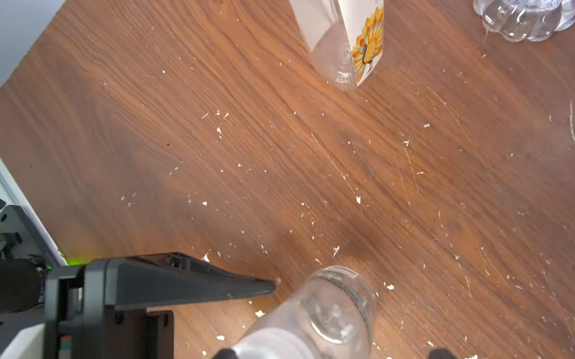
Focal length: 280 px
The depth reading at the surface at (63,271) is 14.0 cm.
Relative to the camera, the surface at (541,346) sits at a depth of 18.9 cm.
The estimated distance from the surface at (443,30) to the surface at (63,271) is 33.0 cm.
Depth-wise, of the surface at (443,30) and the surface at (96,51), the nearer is the surface at (443,30).
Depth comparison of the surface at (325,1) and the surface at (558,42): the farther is the surface at (558,42).
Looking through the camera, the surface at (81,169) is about 35.0 cm away.
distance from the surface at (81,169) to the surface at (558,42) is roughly 50.1 cm
